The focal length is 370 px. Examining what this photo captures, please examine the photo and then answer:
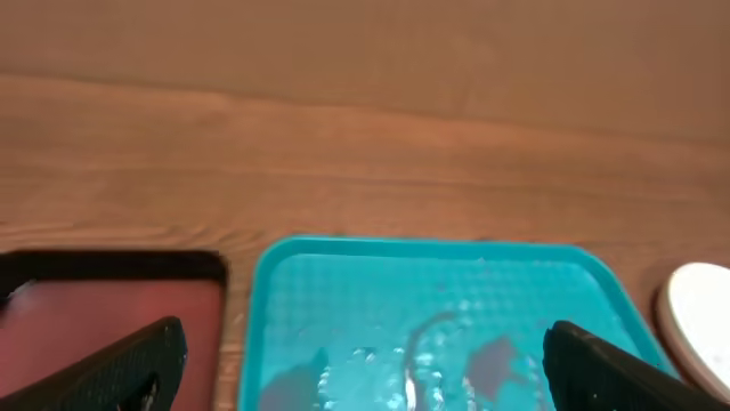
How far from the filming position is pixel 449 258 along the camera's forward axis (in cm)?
42.7

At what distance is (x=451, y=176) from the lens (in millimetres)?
529

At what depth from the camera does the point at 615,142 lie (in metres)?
0.680

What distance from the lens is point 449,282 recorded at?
0.406 metres

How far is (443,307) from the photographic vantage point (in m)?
0.384

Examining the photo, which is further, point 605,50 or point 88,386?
point 605,50

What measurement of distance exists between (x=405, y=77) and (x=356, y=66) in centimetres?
7.8

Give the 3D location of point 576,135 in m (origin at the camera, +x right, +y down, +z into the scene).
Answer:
(0.381, -0.130, 0.670)

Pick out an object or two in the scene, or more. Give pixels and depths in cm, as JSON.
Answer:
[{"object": "tray", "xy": [341, 285], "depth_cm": 37.9}]

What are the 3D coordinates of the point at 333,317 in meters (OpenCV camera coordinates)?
(-0.032, 0.106, 0.354)

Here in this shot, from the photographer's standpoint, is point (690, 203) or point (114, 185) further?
point (690, 203)

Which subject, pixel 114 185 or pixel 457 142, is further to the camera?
pixel 457 142

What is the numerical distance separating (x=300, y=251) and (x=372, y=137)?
235 mm

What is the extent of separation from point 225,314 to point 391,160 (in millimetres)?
300

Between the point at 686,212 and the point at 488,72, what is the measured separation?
382 mm

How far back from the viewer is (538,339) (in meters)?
0.380

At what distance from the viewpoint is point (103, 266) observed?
0.324 meters

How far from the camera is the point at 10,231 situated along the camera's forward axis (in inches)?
13.95
